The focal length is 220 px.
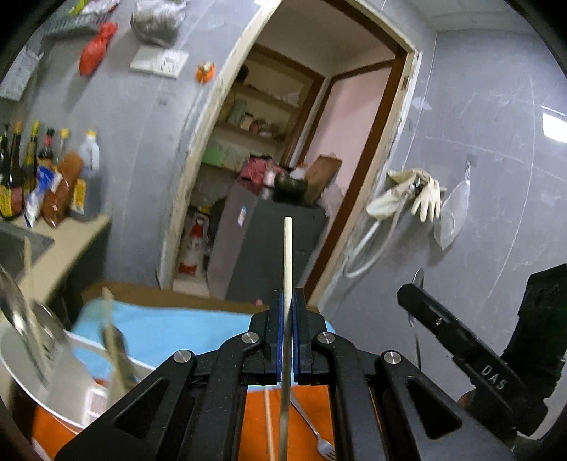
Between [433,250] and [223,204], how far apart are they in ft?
4.651

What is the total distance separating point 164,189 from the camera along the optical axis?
590 mm

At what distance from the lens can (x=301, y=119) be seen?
5.966 feet

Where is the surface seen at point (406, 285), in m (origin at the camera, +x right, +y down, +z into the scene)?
(0.087, 0.033, 0.136)

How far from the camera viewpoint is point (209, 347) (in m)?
0.294

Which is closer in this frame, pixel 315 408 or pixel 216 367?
pixel 216 367

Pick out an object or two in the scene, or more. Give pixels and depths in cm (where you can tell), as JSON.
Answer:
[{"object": "blue cloth", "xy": [184, 337], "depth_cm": 28.6}, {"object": "metal fork", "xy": [319, 440]}, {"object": "grey cabinet", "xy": [262, 241], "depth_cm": 120.6}, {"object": "blurred white container", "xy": [53, 376]}, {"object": "pale wooden chopstick", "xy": [287, 262]}, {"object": "orange cloth", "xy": [259, 408], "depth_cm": 23.8}]

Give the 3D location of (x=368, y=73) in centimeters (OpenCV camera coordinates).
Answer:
(62.9, -124.1, 118.9)

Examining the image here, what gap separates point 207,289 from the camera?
1.599 metres

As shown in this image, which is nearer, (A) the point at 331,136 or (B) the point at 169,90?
(B) the point at 169,90

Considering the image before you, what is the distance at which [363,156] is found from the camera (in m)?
0.939

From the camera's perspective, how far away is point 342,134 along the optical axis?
4.591 feet

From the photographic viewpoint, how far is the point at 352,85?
4.478 ft

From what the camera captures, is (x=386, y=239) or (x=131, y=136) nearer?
(x=131, y=136)

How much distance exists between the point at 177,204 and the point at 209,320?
0.441m

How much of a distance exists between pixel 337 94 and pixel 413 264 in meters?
1.547

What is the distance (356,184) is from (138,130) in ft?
2.974

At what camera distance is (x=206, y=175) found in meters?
1.769
